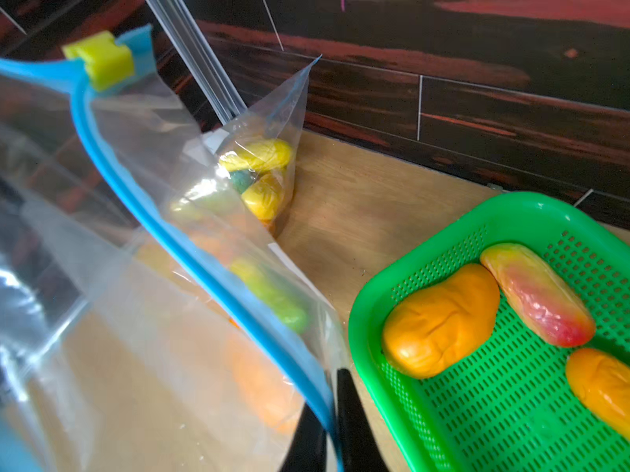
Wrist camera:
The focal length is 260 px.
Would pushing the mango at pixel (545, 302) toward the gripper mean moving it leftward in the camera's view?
Yes
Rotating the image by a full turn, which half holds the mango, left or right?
Right
